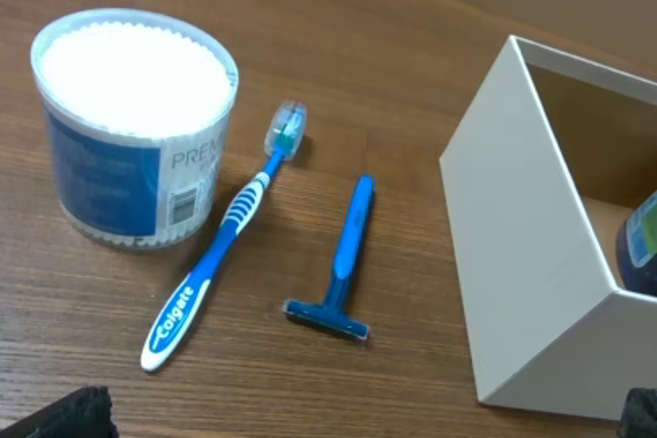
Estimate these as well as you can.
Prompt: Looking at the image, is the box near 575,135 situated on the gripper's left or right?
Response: The box near 575,135? right.

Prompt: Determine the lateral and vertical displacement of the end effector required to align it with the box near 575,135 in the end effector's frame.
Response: The gripper should go 14.2 cm to the right and 3.0 cm down.

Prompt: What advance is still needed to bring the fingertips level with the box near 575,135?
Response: Close to 28.3 cm.

